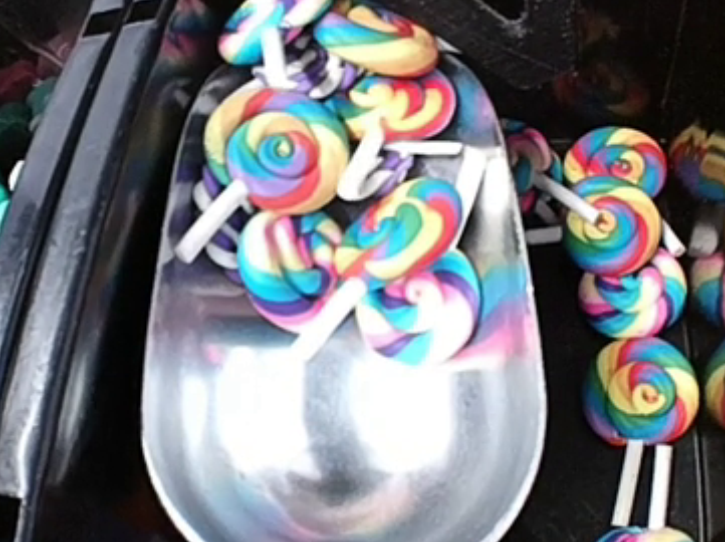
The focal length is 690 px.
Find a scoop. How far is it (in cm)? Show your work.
Pixel: (346, 480)
Opposite edges: (144, 430), (544, 398)
Size in pixels = sqrt((544 - 144)^2 + (430 - 398)^2) = 401 px
Physical size ≈ 5.6 cm
Distance from the camera = focal length * physical size / size in pixels = 690 * 5.6 / 401 = 9.6 cm
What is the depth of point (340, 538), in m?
0.09
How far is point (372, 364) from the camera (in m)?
0.11
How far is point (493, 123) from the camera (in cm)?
12.3
